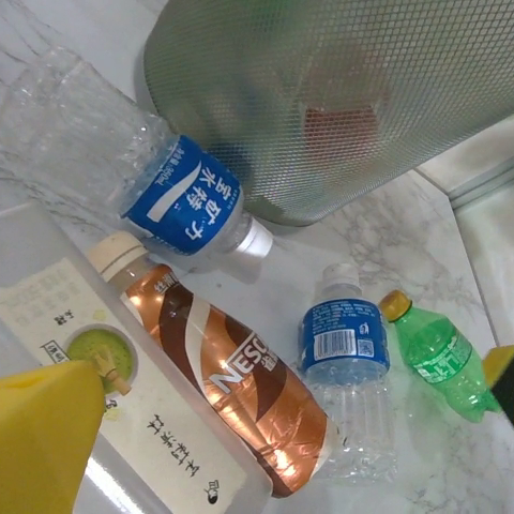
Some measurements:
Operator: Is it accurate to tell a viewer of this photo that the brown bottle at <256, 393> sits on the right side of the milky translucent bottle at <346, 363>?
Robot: no
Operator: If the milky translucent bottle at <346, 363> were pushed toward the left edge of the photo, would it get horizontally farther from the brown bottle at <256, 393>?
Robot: no
